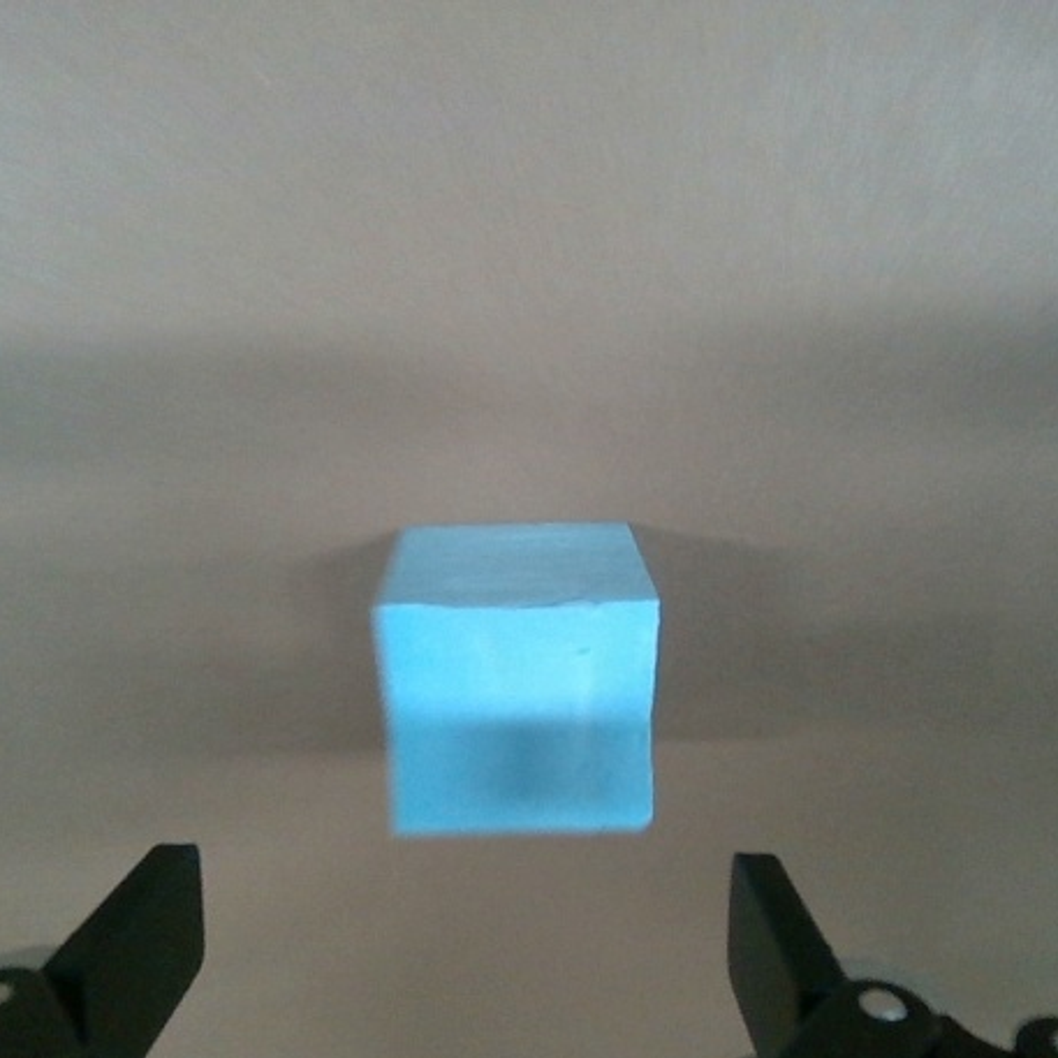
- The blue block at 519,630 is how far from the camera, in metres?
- The depth is 0.182 metres.
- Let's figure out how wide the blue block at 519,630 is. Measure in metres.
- About 0.057 metres.
